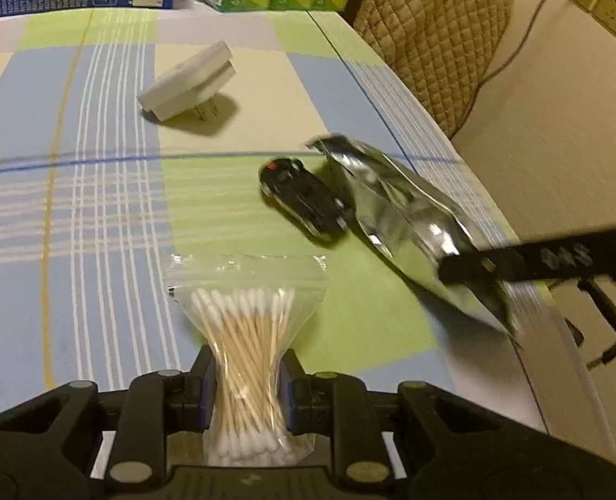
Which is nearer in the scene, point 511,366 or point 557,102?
point 511,366

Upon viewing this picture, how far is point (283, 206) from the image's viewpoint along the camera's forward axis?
0.841ft

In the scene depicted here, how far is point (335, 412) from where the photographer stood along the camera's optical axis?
0.09 metres

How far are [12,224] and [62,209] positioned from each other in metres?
0.03

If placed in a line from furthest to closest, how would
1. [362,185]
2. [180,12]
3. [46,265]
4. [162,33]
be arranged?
[180,12] → [162,33] → [362,185] → [46,265]

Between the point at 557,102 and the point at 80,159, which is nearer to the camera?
the point at 80,159

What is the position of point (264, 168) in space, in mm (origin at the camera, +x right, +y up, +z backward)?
(-29, 55, -267)

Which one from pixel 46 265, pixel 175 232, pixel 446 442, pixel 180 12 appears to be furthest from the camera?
pixel 180 12

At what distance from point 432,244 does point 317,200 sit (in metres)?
0.08

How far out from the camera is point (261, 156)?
297 millimetres

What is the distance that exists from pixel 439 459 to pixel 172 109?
0.27m

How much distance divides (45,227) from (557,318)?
1.323 feet

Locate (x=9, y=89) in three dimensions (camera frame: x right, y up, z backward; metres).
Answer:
(-0.244, 0.139, -0.250)

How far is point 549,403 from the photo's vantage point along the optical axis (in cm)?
25.1

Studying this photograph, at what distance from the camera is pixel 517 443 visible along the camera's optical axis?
64 millimetres

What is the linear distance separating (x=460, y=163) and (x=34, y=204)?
388 millimetres

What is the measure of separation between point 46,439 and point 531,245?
0.18 m

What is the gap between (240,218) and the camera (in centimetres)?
25.4

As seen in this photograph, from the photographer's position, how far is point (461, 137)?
963 mm

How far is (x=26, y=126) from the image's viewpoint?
23.5cm

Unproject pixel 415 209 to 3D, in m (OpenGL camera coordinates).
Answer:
(0.065, 0.025, -0.238)

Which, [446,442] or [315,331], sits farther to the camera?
[315,331]

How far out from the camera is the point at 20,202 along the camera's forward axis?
0.661 feet
